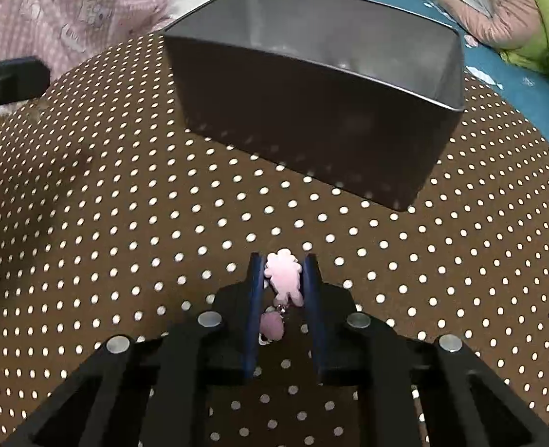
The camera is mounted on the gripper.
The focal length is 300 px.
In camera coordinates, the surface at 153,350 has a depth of 7.4 cm.
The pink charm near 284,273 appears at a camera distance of 12.5 cm.
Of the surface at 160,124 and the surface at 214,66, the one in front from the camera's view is the surface at 214,66.
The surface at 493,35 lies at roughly 71.1 cm from the camera.
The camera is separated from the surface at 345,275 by 13.2 cm.
